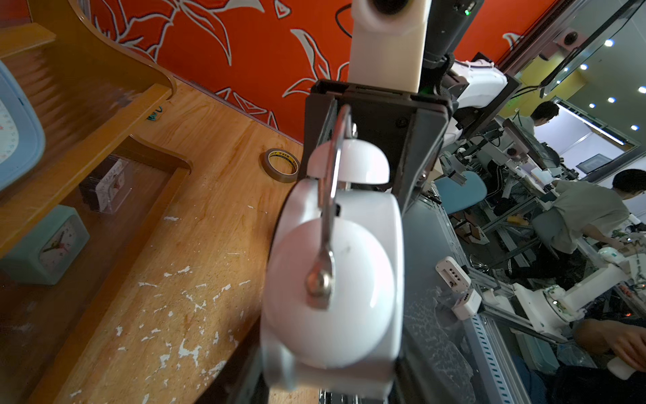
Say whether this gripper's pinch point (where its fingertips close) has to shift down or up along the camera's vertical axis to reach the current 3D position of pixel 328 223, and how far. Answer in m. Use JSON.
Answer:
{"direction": "up", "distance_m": 0.042}

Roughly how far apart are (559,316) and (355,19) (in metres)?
1.00

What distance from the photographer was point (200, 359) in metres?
0.28

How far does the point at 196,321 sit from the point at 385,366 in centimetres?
32.4

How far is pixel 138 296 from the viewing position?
0.952ft

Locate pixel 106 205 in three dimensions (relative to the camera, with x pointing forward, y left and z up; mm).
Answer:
(301, 294, -13)

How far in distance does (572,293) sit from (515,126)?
20.89 inches

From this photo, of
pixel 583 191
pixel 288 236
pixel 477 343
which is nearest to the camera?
pixel 288 236

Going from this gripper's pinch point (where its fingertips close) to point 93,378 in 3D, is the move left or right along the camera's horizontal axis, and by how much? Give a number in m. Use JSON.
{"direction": "left", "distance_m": 0.240}

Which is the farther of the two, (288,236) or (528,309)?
(528,309)

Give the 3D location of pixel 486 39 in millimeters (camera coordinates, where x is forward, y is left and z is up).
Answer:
(564, -398, 365)

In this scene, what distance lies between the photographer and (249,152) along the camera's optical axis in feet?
1.85

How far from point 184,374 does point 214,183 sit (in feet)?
0.96

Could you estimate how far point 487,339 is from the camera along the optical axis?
1.959 feet

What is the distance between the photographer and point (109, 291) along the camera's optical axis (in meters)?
0.26

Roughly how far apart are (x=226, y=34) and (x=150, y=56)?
239 millimetres

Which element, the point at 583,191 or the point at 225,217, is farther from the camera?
the point at 583,191

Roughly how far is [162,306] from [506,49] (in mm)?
876

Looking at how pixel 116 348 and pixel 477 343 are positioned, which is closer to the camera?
pixel 116 348

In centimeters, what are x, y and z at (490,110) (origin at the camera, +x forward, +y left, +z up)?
(33.4, -24.2, 11.8)

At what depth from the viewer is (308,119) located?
0.15m

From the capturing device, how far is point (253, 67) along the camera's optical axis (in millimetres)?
652

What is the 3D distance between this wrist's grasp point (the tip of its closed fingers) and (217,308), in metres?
0.30

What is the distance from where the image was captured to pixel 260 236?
433 millimetres

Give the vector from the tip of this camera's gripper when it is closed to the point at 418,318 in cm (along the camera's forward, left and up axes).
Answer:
(41.8, -20.8, -21.2)

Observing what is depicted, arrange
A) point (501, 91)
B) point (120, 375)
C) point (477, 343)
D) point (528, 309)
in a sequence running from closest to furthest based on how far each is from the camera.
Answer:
point (120, 375) < point (501, 91) < point (477, 343) < point (528, 309)

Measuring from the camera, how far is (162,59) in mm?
647
